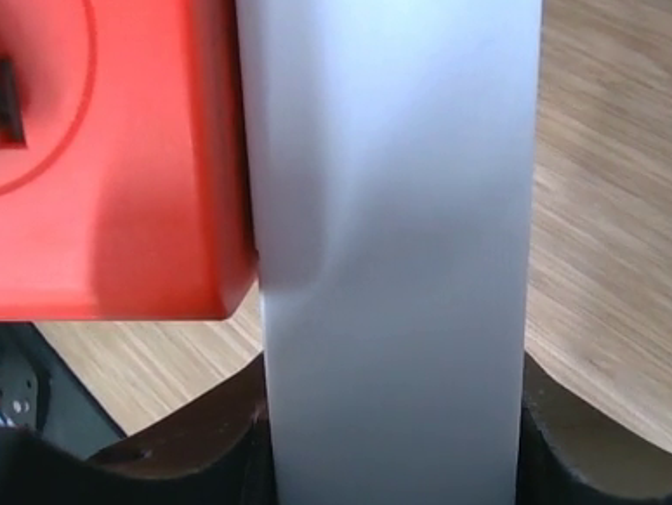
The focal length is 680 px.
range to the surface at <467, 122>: 2.9 inches
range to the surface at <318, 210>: 3.1 inches
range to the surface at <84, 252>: 2.7 inches
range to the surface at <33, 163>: 2.6 inches
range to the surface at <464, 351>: 3.3 inches
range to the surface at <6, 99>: 2.5 inches
